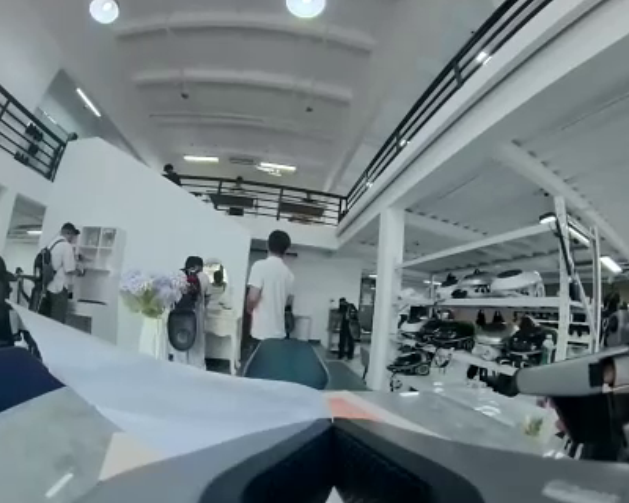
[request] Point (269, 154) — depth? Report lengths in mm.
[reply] 8058 millimeters
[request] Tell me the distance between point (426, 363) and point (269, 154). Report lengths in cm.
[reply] 786.5 centimeters
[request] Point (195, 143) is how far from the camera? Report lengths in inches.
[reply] 294.7 inches
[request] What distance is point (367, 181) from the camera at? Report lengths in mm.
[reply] 4742 millimeters
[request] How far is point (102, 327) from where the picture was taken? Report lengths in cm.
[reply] 268.8 centimeters
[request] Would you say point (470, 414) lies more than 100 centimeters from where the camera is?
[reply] no
